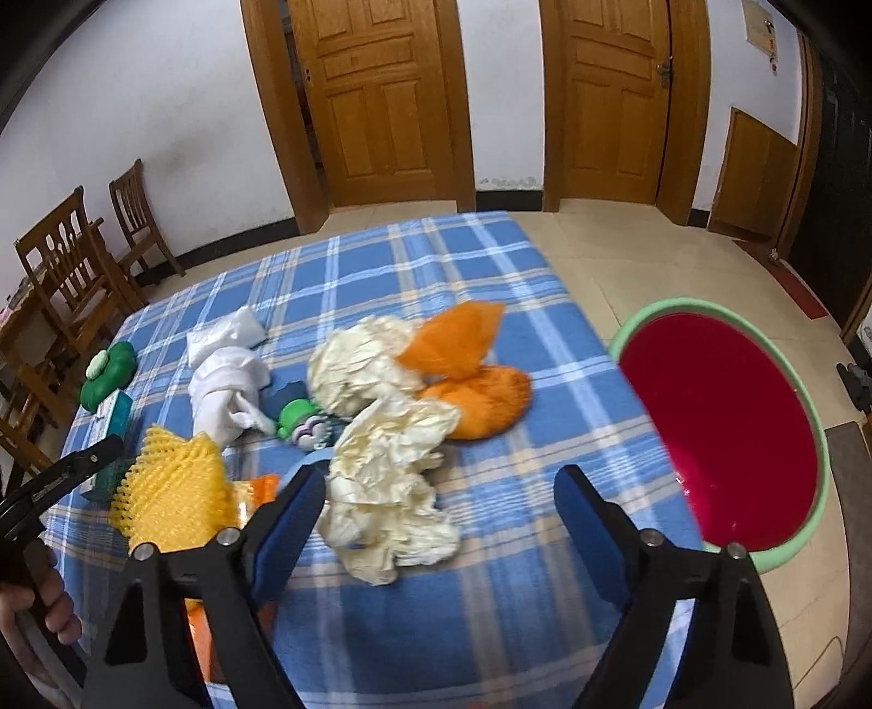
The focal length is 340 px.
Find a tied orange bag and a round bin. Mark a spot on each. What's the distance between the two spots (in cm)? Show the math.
Tied orange bag: pixel (491, 395), depth ≈ 16.3 cm
Round bin: pixel (715, 400), depth ≈ 28.6 cm
Offset in the image plane ≈ 29.5 cm
Depth offset = 28.6 - 16.3 = 12.3 cm
Total distance = √(offset in the image plane² + depth offset²) = √(29.5² + 12.3²) = 32.0 cm
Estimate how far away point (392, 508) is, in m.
0.121
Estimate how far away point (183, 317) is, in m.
0.299
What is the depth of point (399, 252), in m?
0.307
